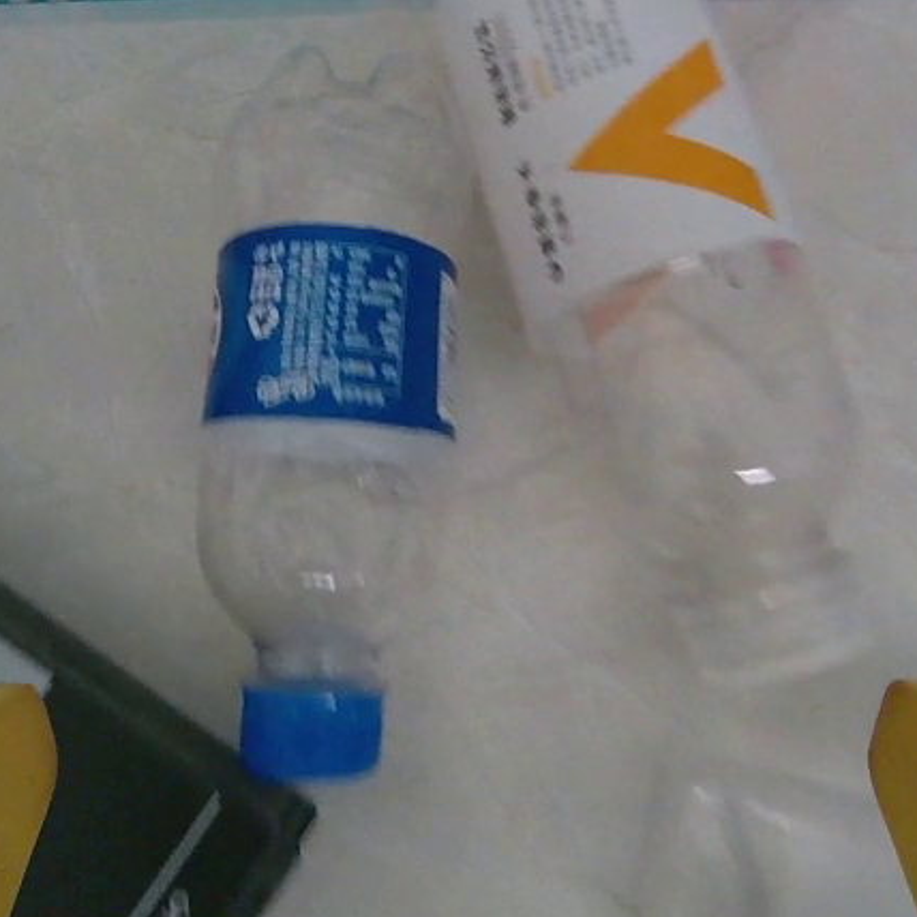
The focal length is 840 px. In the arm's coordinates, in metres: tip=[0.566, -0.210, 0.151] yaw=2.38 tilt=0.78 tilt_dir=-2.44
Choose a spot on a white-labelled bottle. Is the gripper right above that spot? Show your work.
White-labelled bottle: pixel (615, 108)
Spot straight below the gripper: (410, 707)
Error right in the picture ~ 0.040 m
Error up in the picture ~ 0.121 m
Picture right, in the arm's axes = (cos(yaw), sin(yaw)) = (cos(2.38), sin(2.38)) = (-0.724, 0.690)
Picture up, in the arm's axes = (-sin(yaw), cos(yaw)) = (-0.690, -0.724)
Move = error right * picture right + error up * picture up = 0.040 * (-0.724, 0.690) + 0.121 * (-0.690, -0.724) = (-0.112, -0.060) m
New position = tip + move = (0.566, -0.210) + (-0.112, -0.060) = (0.454, -0.270) m
Length of the move = sqrt((-0.112)**2 + (-0.060)**2) = 0.127 m
Lined up (within 0.02 m)? 0.127 >= 0.02, so no
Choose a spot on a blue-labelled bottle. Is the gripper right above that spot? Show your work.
Blue-labelled bottle: pixel (328, 356)
Spot straight below the gripper: (410, 707)
Error right in the picture ~ -0.020 m
Error up in the picture ~ 0.068 m
Picture right, in the arm's axes = (cos(yaw), sin(yaw)) = (cos(2.38), sin(2.38)) = (-0.724, 0.690)
Picture up, in the arm's axes = (-sin(yaw), cos(yaw)) = (-0.690, -0.724)
Move = error right * picture right + error up * picture up = -0.020 * (-0.724, 0.690) + 0.068 * (-0.690, -0.724) = (-0.032, -0.063) m
New position = tip + move = (0.566, -0.210) + (-0.032, -0.063) = (0.534, -0.273) m
Length of the move = sqrt((-0.032)**2 + (-0.063)**2) = 0.071 m
Lined up (within 0.02 m)? 0.071 >= 0.02, so no
